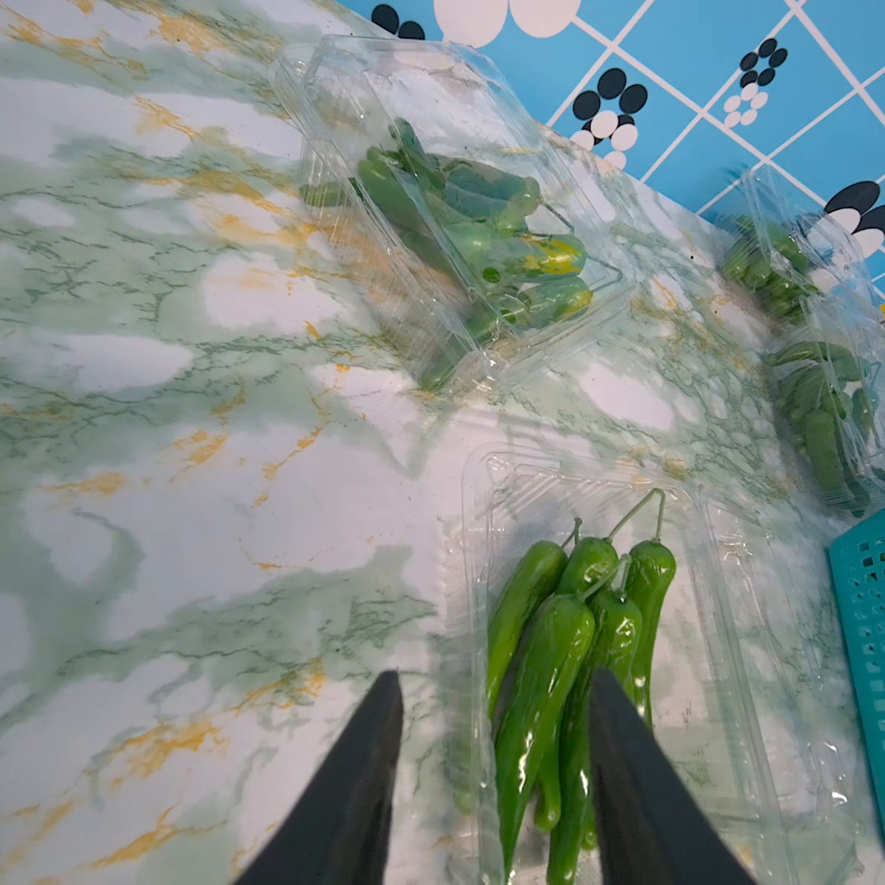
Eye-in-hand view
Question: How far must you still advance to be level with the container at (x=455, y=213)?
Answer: Roughly 7.9 in.

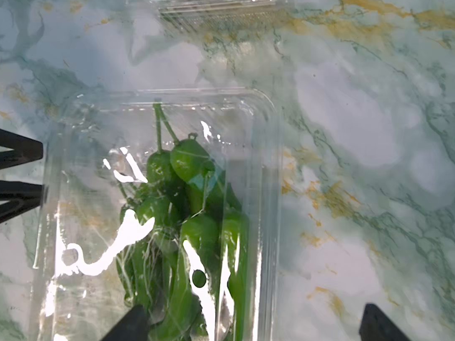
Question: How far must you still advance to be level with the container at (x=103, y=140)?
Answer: Roughly 5.8 in.

